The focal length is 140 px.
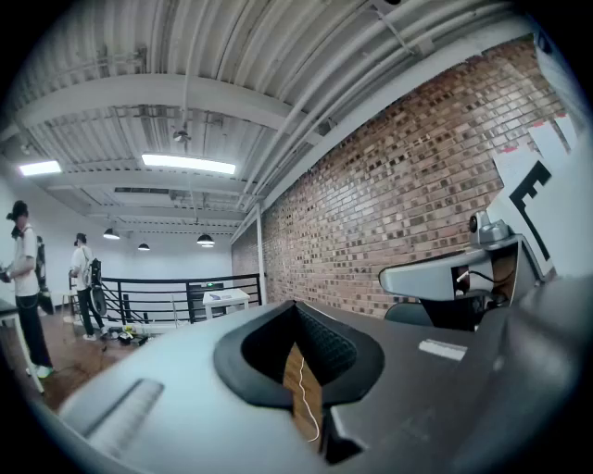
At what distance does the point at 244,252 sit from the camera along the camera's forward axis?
490.3 cm

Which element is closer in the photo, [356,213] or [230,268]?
[356,213]

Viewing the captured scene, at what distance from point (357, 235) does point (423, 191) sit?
2.132 ft

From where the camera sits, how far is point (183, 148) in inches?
66.25

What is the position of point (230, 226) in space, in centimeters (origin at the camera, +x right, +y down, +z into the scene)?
(-285.0, -41.6, 572.4)

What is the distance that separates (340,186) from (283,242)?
4.527 feet

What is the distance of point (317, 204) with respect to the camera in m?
1.678

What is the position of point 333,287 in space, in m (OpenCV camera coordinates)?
(0.395, 0.554, 1.427)

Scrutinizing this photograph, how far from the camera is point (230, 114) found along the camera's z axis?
1.090 metres

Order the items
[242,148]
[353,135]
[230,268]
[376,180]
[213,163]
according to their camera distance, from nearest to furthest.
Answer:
[376,180] → [353,135] → [213,163] → [242,148] → [230,268]

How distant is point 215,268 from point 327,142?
6.882m

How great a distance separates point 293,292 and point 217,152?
262.5cm

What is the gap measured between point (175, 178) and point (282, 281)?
2873 mm

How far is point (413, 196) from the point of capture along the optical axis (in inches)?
31.93

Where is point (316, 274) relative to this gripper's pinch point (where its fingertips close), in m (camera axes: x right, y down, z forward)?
(0.238, 0.418, 1.554)

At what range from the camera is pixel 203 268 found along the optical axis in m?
5.823

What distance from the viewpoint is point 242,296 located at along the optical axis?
1.734 meters

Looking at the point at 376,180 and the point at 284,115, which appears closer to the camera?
the point at 376,180

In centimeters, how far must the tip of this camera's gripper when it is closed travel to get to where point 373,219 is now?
118.3

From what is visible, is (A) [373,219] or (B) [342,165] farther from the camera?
(B) [342,165]

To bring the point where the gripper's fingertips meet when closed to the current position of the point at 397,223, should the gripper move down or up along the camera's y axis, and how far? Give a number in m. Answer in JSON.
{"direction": "up", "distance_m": 0.147}

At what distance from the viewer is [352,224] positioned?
1.261 meters

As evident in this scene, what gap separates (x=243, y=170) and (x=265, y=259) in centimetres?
195.9

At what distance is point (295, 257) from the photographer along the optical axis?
2.063 m

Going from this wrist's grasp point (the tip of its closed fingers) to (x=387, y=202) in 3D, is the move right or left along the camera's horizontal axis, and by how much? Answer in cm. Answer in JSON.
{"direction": "right", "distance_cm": 71.7}

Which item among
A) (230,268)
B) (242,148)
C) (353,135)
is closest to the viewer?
(353,135)

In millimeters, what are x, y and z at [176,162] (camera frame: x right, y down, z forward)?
(-1430, -881, 1257)
